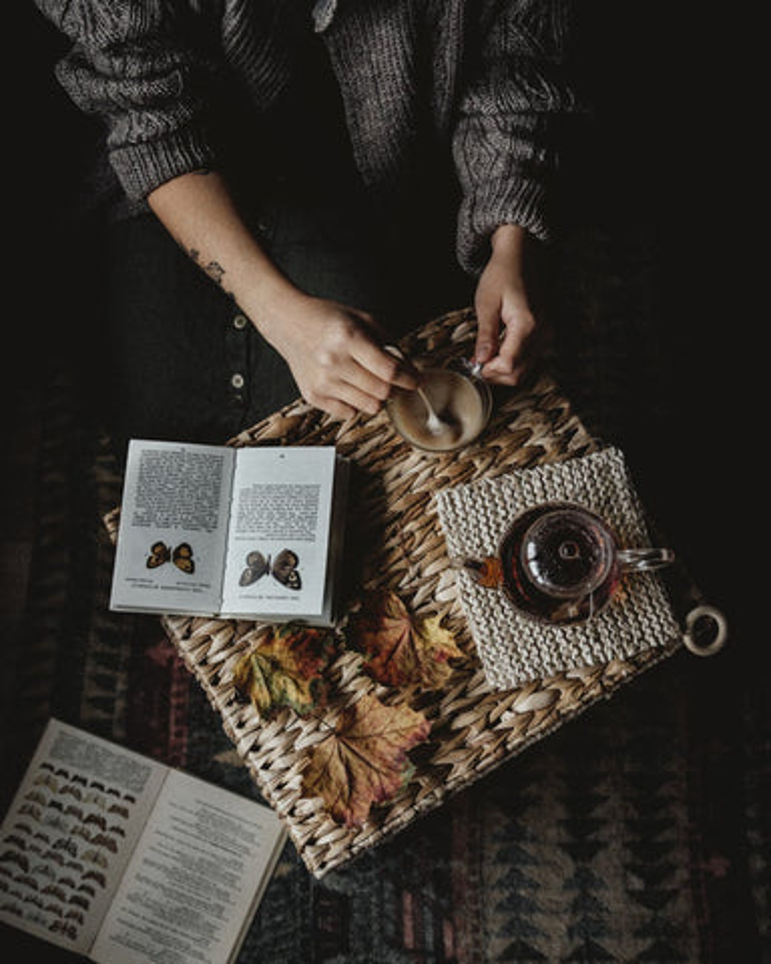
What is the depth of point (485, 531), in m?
0.847
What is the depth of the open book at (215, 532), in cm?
89.9
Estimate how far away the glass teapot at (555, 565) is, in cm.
82.9
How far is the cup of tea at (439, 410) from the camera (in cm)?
89.8
